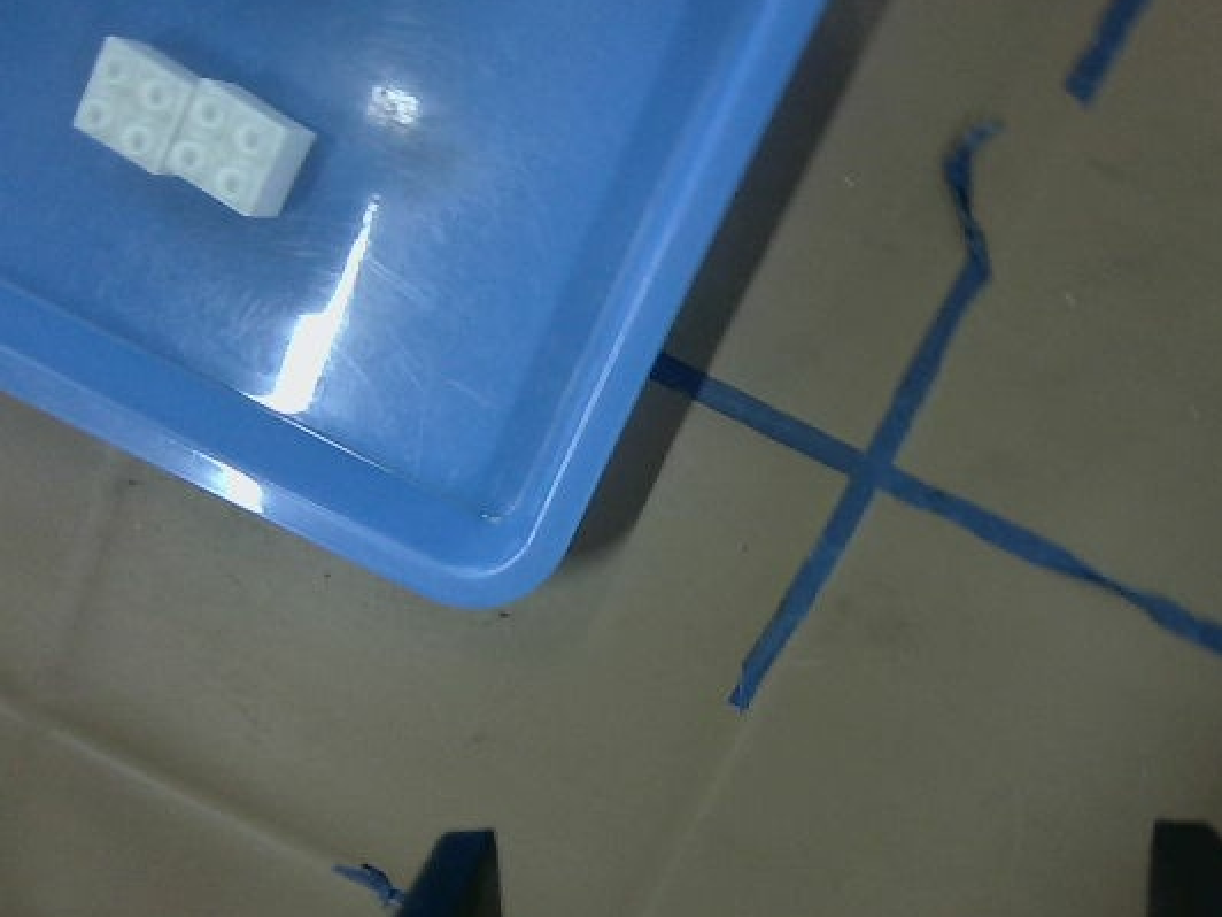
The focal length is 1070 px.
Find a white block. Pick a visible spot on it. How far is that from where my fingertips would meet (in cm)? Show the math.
Where the fingertips would meet: pixel (818, 849), depth ≈ 16.0 cm
White block: pixel (134, 97), depth ≈ 34.1 cm
Ahead = object depth - fingertip depth = 34.1 - 16.0 = 18.1 cm
Right of the fingertips ≈ -20.6 cm
Down from the fingertips ≈ -17.5 cm
Distance = sqrt(ahead^2 + right^2 + down^2) = sqrt(18.1^2 + (-20.6)^2 + (-17.5)^2) = 32.5 cm
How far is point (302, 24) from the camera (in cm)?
34.9
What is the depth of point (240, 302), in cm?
37.3
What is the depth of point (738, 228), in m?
0.349
